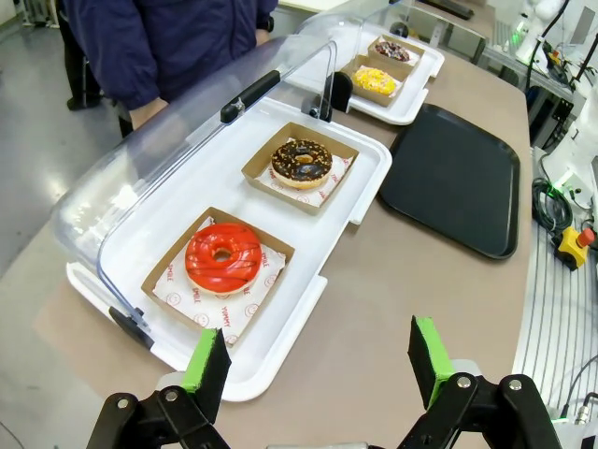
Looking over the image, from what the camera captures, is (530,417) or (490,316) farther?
(490,316)

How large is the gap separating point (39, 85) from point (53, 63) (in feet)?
1.36

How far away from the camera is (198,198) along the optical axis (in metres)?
0.47

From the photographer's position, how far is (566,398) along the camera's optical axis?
1.535 ft

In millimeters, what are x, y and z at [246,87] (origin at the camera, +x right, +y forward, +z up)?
(-54, 323, 145)

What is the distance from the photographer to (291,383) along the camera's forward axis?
35.2cm

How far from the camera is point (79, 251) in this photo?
0.23m

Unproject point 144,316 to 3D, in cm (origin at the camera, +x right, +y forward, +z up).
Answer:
(-18.5, 36.8, -10.4)

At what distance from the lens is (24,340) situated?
43.19 inches

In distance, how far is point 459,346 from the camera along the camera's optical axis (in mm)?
391

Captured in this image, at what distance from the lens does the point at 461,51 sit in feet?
7.47

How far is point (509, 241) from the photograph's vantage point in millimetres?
497

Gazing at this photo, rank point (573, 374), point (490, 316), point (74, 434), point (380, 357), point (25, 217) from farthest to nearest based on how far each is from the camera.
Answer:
point (25, 217) > point (74, 434) > point (573, 374) > point (490, 316) > point (380, 357)

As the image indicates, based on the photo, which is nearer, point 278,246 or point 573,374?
point 278,246

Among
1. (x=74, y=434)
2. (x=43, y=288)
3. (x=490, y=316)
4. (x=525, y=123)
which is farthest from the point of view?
(x=43, y=288)

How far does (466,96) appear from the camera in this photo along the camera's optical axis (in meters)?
0.75

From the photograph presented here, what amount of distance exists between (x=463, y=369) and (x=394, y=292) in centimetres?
33.6

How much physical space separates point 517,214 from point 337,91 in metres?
0.41

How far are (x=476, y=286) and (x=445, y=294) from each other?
2.32 inches

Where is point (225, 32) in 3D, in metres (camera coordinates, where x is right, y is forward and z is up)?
(-0.141, 0.568, 0.380)

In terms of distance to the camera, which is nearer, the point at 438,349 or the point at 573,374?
the point at 438,349

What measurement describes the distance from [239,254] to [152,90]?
0.37 m

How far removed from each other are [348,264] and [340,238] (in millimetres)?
42
